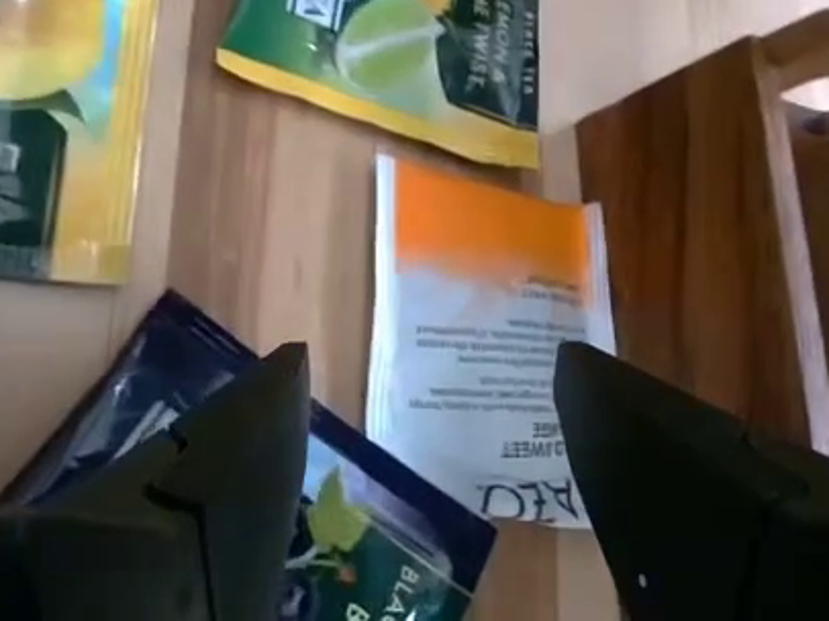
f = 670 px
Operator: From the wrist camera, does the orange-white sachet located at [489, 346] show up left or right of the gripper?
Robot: Going by the photo, right.
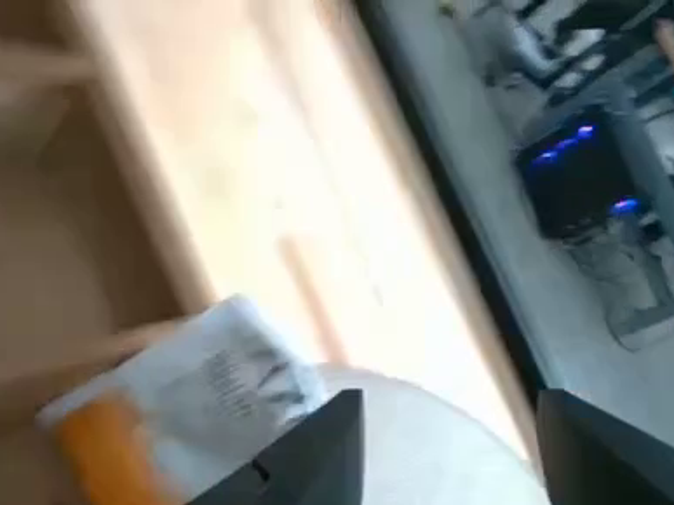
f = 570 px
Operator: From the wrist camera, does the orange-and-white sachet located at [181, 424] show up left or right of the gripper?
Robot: Going by the photo, left.
